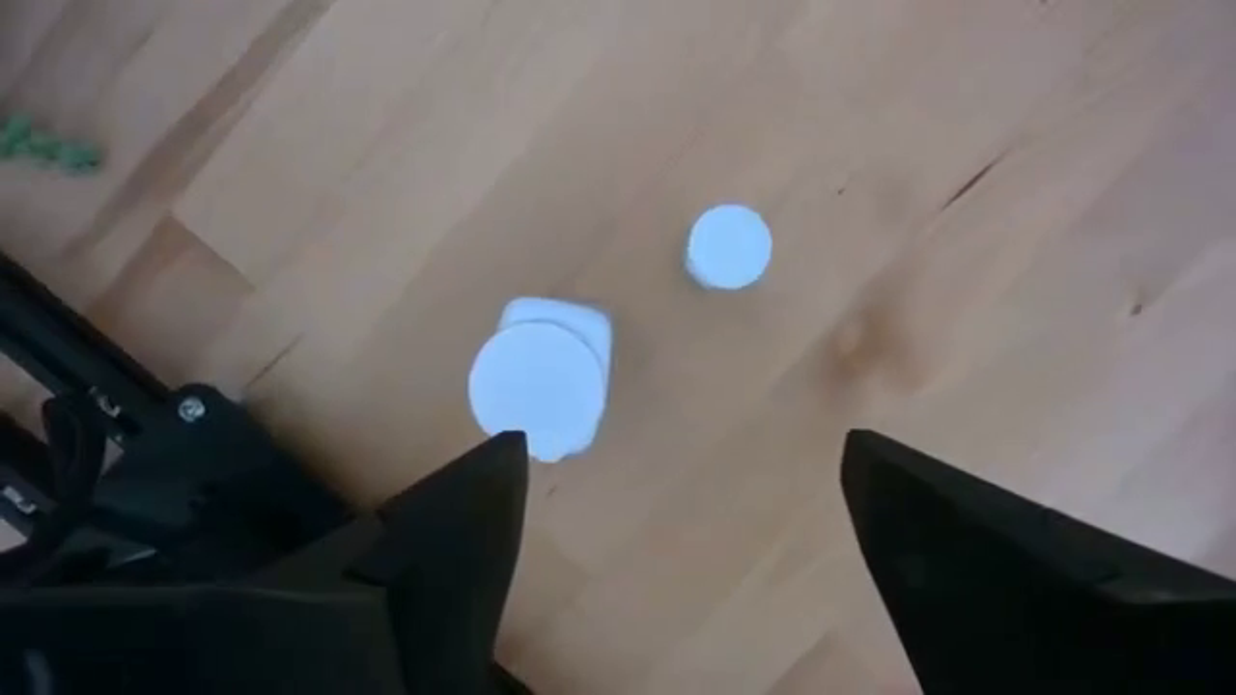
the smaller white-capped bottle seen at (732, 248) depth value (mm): 197
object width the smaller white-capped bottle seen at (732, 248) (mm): 27
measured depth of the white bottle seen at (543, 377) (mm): 179
